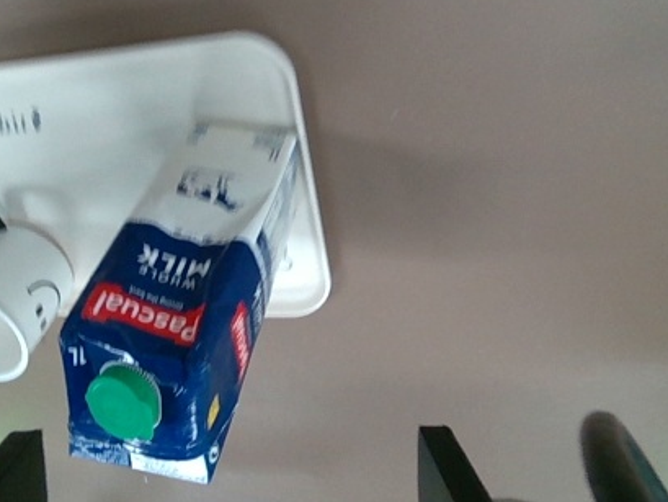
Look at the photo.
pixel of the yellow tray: not found
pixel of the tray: (75, 107)
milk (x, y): (178, 321)
